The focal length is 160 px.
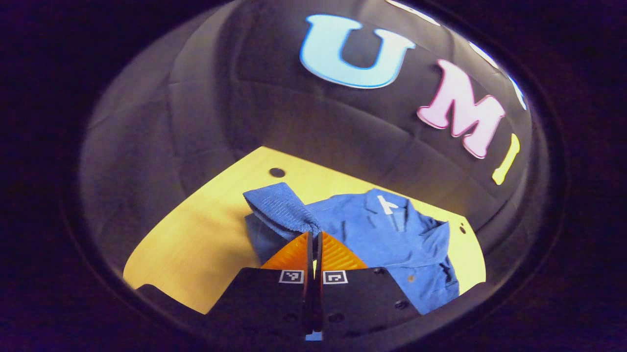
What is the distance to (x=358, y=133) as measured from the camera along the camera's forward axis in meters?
0.390

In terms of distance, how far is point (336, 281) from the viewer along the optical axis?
0.064 m

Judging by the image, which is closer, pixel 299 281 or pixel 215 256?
pixel 299 281

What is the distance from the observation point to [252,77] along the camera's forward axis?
321 mm

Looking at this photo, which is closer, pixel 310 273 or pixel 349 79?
pixel 310 273

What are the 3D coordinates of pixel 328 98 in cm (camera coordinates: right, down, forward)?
(4.0, -22.9, 33.7)

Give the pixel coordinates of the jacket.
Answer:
(387, 234)

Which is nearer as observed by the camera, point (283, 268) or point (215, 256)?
point (283, 268)

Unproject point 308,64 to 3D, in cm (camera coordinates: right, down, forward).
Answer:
(-1.1, -31.4, 27.5)

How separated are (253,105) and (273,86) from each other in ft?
0.304

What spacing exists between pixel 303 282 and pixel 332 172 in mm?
436

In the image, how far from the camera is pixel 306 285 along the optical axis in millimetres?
63

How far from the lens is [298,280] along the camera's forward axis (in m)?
0.066

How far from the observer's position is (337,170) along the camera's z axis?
1.627 feet

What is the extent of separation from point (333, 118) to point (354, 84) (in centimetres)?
11.8

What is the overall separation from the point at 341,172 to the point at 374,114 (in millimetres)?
233

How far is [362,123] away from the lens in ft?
1.201

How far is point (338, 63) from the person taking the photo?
259 millimetres
